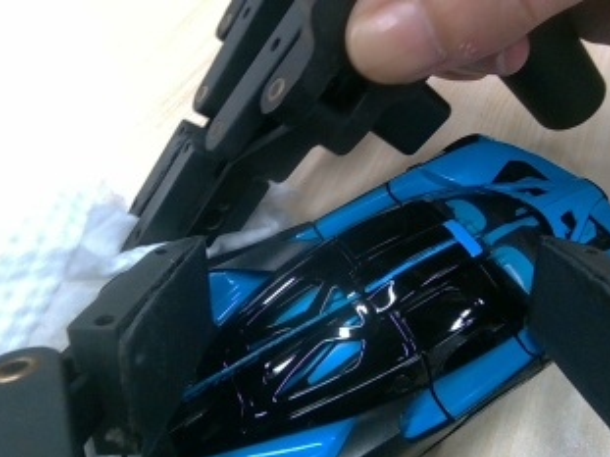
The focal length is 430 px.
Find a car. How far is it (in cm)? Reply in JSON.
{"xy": [371, 342], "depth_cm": 9.2}
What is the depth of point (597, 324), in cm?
7.0
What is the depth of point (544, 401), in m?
0.115
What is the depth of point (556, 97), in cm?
13.7
